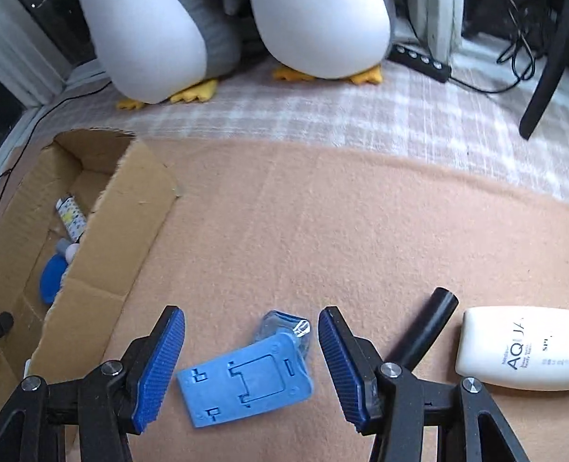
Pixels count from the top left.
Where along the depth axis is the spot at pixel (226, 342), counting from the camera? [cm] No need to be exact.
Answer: 16 centimeters
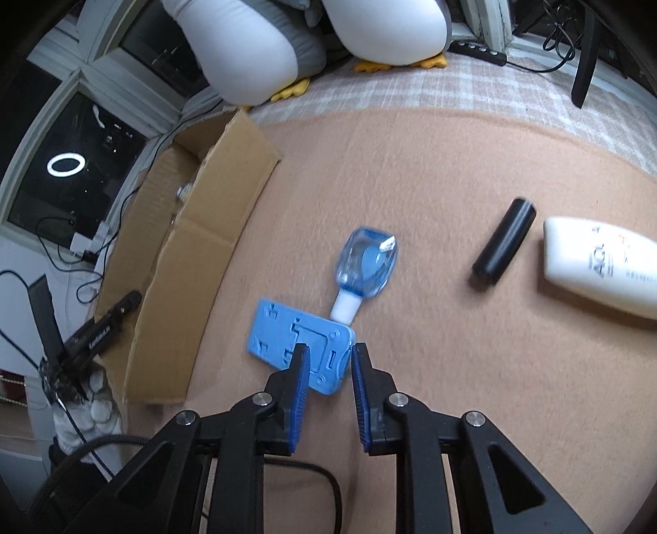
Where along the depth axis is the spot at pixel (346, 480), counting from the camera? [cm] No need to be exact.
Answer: 12 centimeters
